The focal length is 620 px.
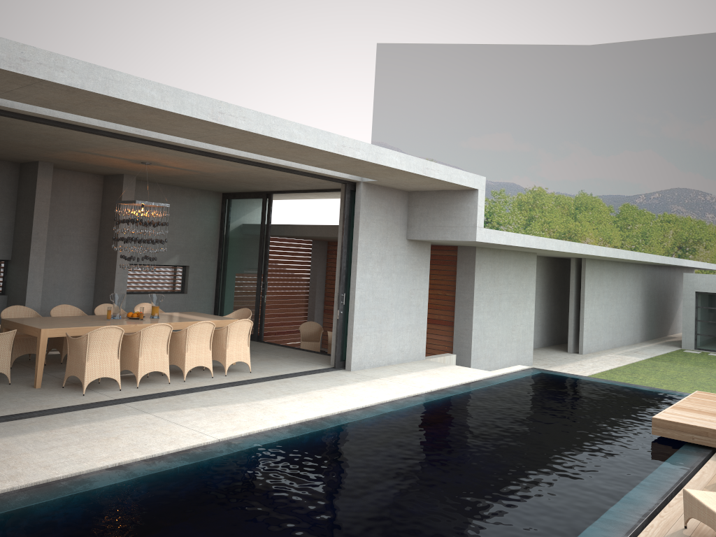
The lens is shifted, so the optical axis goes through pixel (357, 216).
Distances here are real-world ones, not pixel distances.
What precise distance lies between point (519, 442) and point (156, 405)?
4.31 m

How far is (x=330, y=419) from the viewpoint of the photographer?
741 cm

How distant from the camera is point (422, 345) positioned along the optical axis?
12248 millimetres

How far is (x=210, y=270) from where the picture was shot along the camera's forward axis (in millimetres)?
14157

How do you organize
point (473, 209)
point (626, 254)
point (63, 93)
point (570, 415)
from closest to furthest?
point (63, 93), point (570, 415), point (473, 209), point (626, 254)

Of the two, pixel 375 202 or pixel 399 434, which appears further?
pixel 375 202

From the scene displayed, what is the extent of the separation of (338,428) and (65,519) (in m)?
3.25

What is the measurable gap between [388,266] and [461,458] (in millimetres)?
5401

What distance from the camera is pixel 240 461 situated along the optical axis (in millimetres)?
5747

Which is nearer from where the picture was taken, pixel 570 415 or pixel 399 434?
pixel 399 434

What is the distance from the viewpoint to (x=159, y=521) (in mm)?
4379

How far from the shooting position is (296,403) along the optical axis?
809 centimetres

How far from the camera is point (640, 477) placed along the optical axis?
19.5 feet

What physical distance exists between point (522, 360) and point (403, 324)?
5470 millimetres

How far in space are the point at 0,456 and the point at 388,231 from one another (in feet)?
23.7

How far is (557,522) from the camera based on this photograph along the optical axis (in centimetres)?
476

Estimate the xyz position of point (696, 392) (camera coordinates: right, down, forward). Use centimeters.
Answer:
(502, 261, 915)

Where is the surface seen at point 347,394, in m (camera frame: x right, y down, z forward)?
(-0.14, 2.53, 8.80)

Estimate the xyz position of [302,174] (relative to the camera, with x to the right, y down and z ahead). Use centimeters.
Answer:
(-90, -68, 995)

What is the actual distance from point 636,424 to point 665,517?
3.26m

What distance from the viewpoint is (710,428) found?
7002 mm

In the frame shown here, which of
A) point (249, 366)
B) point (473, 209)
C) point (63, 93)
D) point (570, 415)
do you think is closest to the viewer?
point (63, 93)

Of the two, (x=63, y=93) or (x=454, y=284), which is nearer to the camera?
(x=63, y=93)
